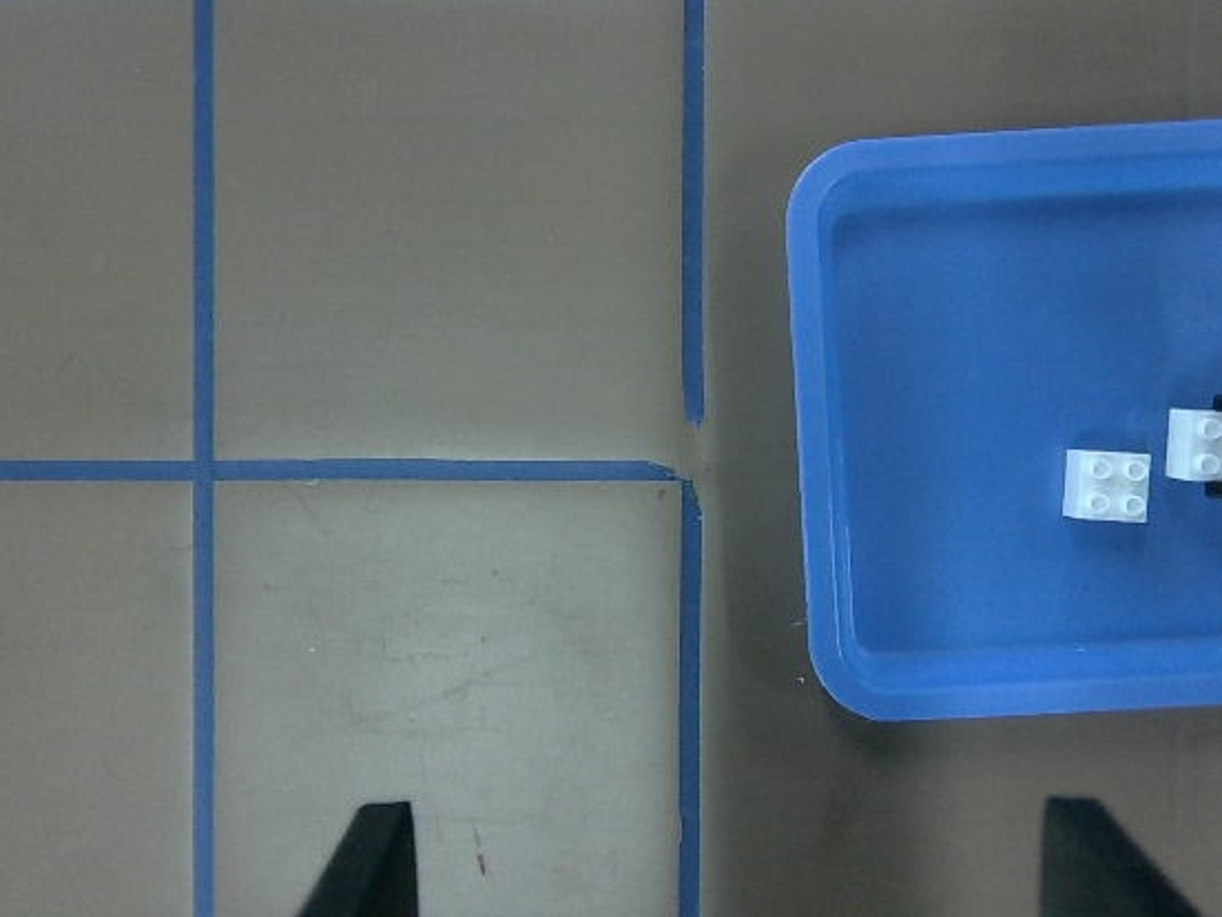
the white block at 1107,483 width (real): 3.7 centimeters
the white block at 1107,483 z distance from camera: 47.8 centimeters
